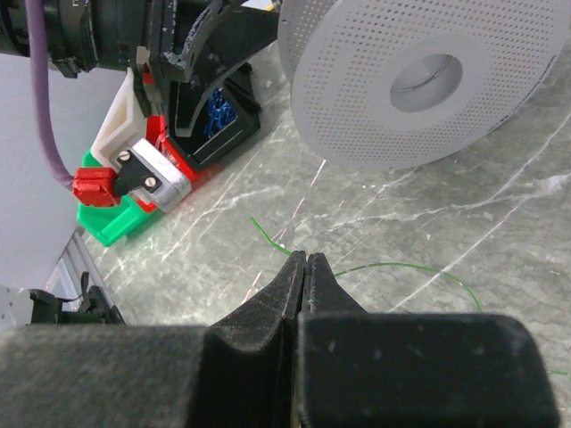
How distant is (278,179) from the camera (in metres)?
0.498

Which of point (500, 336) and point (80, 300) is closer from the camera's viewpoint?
point (500, 336)

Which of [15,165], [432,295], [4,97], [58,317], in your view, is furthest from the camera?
[15,165]

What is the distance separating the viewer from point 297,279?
112 mm

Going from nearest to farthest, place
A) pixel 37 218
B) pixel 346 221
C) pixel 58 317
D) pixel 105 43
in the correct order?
pixel 105 43 → pixel 346 221 → pixel 58 317 → pixel 37 218

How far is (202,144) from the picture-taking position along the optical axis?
0.593 metres

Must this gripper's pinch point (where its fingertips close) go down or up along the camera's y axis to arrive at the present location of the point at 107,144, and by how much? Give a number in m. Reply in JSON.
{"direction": "up", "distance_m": 0.055}

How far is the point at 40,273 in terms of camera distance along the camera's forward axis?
2.849 feet

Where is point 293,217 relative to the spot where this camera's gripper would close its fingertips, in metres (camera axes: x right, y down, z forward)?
(0.001, -0.014, 0.313)

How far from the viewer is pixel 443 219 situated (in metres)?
0.337

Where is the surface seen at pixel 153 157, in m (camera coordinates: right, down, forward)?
(-0.072, -0.031, 0.220)

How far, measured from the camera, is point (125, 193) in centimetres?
21.8

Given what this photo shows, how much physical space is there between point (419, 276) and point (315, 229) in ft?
0.444

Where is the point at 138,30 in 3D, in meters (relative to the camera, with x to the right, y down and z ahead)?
(-0.076, -0.096, 0.209)

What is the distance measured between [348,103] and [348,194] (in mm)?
177

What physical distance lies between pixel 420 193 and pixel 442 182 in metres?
0.023

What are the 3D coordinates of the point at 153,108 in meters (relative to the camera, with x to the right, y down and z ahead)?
(-0.079, -0.064, 0.242)

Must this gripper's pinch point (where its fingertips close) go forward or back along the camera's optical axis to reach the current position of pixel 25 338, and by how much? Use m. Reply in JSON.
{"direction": "back", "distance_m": 0.113}

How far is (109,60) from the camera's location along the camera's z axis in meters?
0.229

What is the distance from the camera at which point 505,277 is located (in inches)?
11.39

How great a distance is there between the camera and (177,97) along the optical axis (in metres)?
0.279

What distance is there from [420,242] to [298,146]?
0.214 m

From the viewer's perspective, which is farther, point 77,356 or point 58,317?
point 58,317

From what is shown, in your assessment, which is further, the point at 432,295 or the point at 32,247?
the point at 32,247

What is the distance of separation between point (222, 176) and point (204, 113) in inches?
4.79

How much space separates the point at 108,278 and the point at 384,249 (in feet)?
1.768

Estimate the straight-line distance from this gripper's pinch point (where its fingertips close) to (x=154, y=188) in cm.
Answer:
11.2
